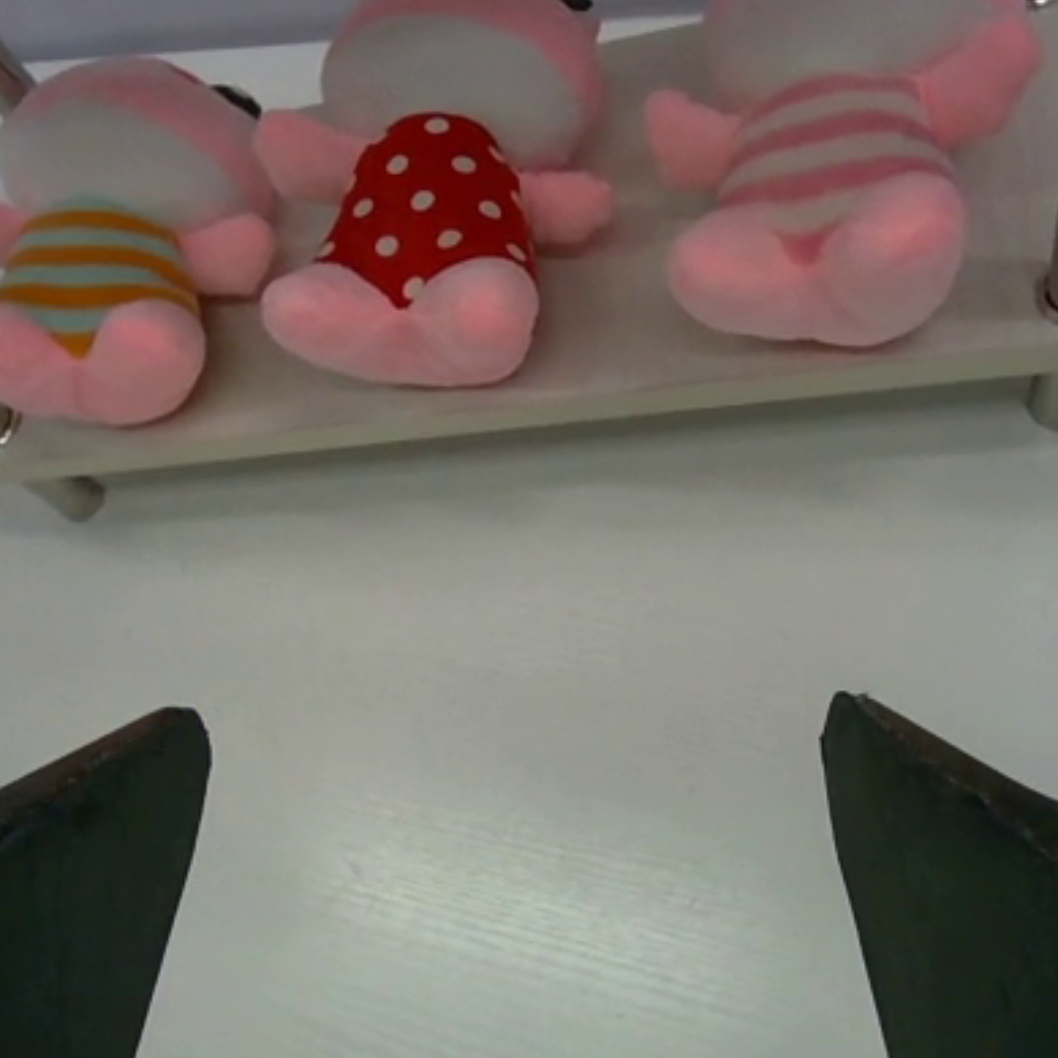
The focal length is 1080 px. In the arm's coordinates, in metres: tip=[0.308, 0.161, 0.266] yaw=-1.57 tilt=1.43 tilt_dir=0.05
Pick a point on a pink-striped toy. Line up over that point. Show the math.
Pink-striped toy: at (866, 50)
Going straight down, the gripper lands at: (766, 1019)
Gap right in the image ≈ 0.082 m
Gap up in the image ≈ 0.261 m
Image right, in the arm's axes = (cos(yaw), sin(yaw)) = (cos(-1.57), sin(-1.57)) = (0.001, -1.000)
Image up, in the arm's axes = (-sin(yaw), cos(yaw)) = (1.000, 0.001)
Move = gap right · image right + gap up · image up = 0.082 · (0.001, -1.000) + 0.261 · (1.000, 0.001) = (0.261, -0.082) m
Target = tip + move = (0.308, 0.161) + (0.261, -0.082) = (0.569, 0.079) m
Distance to move = √(0.261² + (-0.082)²) = 0.274 m
Lined up before the move (within 0.02 m)? 0.274 ≥ 0.02, so no
